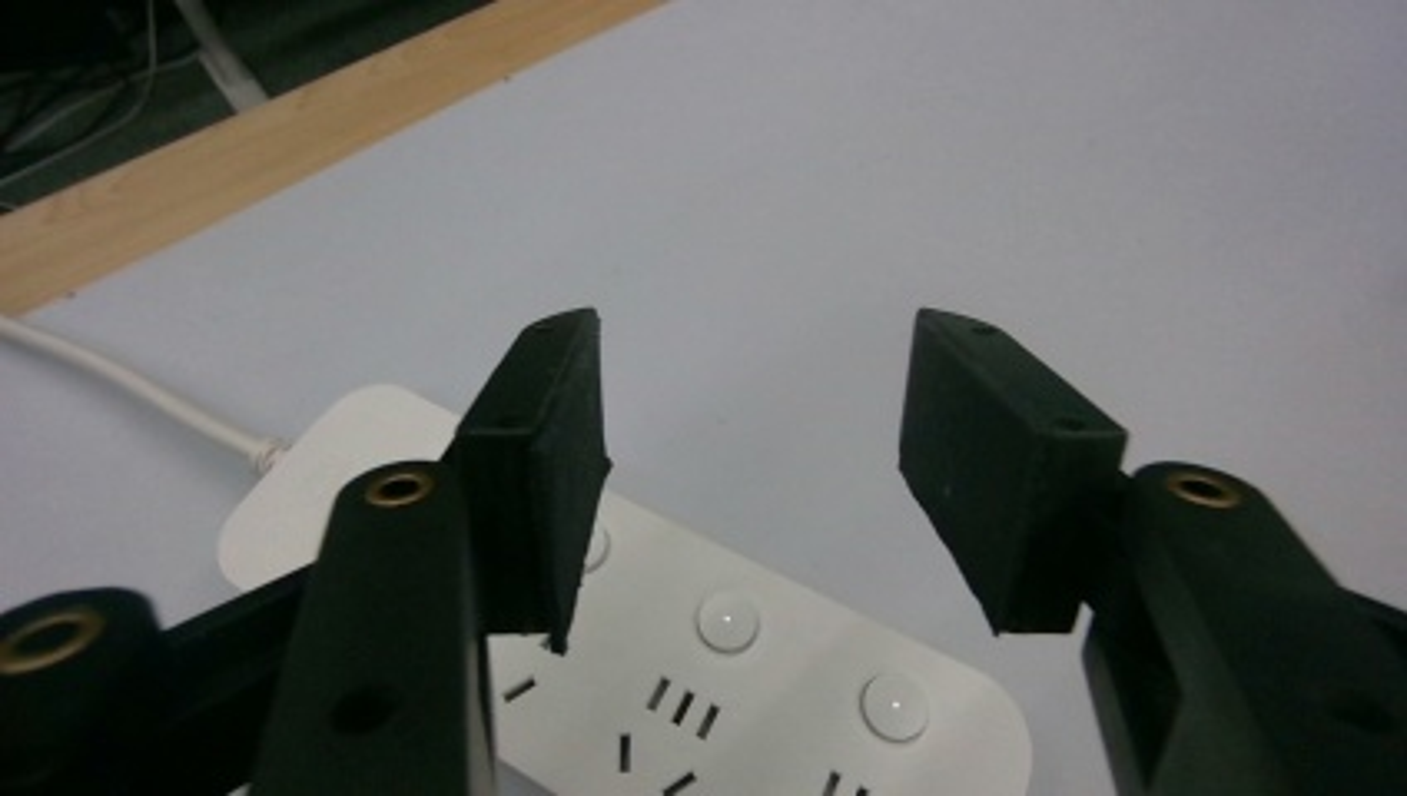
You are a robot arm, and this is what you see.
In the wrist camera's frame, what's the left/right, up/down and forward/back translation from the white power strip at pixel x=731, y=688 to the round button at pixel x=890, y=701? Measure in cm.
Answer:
right by 4 centimeters / down by 0 centimeters / back by 0 centimeters
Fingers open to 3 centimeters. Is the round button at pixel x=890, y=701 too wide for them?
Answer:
no
